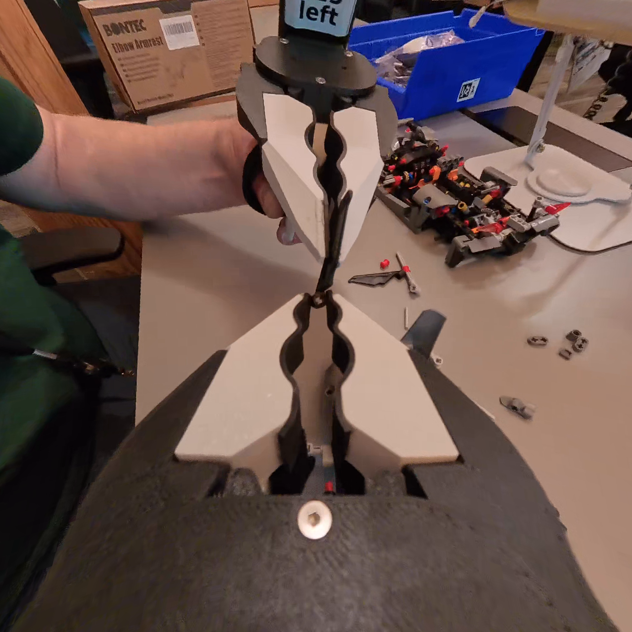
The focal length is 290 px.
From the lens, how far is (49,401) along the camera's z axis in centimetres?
21.7

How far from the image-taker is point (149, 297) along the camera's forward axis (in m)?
0.301

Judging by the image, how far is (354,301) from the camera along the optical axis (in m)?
0.287

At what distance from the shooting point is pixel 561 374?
231 mm

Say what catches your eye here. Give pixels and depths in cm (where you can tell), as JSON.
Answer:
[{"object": "grey table", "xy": [217, 276], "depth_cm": 31.6}, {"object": "half-built lego car", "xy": [457, 191]}, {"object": "thin black lego blade", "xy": [326, 272], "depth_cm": 12.7}]

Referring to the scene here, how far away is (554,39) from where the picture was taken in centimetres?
275.6

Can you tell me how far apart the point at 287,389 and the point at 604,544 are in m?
0.230

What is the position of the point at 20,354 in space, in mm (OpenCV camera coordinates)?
(-220, 30, 214)

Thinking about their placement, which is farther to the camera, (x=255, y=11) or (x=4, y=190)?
(x=255, y=11)

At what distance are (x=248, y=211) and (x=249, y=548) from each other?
39.4 cm

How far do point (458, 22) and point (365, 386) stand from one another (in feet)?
2.951

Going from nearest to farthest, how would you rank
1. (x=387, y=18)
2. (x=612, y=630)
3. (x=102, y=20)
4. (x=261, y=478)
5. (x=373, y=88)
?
(x=612, y=630), (x=261, y=478), (x=373, y=88), (x=102, y=20), (x=387, y=18)

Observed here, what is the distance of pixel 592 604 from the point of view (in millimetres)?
42

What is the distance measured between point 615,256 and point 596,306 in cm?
8.8

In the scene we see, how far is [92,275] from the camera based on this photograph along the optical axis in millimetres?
711

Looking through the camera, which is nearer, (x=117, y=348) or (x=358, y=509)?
(x=358, y=509)

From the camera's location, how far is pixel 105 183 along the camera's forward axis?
1.010 feet

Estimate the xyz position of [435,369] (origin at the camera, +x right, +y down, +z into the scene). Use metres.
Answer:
(0.037, 0.017, 0.087)
